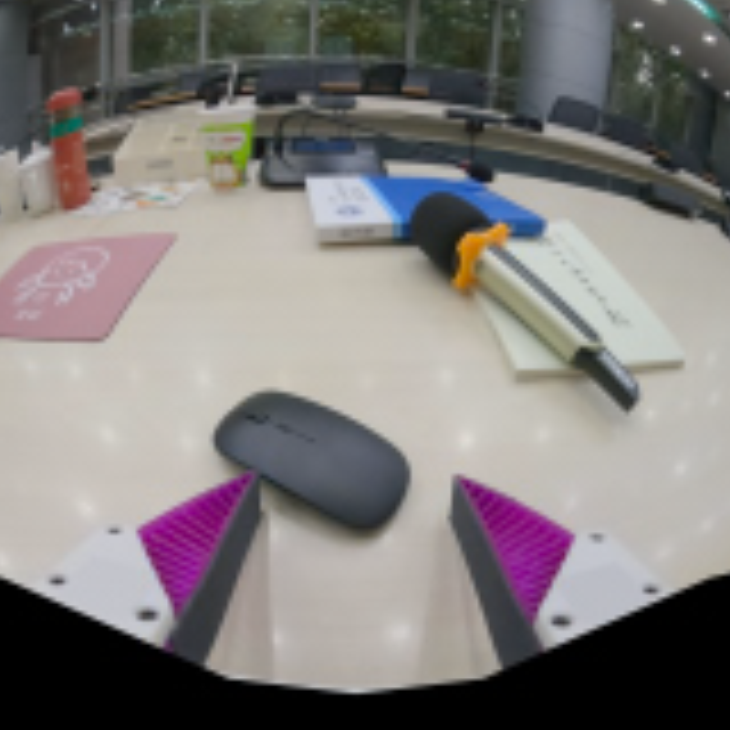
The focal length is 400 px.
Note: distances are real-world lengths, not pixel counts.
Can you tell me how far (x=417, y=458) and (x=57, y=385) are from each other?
270mm

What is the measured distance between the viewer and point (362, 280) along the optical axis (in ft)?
1.228

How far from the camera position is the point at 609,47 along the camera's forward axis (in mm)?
2431

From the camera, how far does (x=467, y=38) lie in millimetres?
3932

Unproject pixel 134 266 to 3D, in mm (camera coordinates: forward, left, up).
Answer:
(372, 250, 102)

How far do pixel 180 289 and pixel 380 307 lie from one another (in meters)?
0.190

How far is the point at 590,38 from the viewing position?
2343 mm

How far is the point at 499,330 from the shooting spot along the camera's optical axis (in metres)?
0.314

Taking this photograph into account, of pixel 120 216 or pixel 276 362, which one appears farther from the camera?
pixel 120 216

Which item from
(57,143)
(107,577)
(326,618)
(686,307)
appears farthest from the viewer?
(57,143)

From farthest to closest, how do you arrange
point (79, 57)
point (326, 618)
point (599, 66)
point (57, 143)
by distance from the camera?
point (79, 57), point (599, 66), point (57, 143), point (326, 618)

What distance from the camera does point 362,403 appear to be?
259 millimetres

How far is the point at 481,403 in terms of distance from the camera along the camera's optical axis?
0.868ft

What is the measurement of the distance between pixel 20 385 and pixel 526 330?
1.401 ft

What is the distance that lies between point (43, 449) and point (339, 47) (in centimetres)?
549.9

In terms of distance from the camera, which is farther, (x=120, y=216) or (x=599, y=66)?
(x=599, y=66)

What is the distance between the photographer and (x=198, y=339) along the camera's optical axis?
0.295m

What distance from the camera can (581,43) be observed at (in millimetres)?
2415

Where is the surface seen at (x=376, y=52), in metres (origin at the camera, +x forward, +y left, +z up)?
(3.999, -0.174, 4.018)

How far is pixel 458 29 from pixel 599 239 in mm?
5484

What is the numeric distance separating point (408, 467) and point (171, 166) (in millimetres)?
675

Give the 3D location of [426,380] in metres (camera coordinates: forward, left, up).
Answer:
(0.278, -0.043, -0.011)

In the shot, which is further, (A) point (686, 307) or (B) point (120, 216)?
(B) point (120, 216)
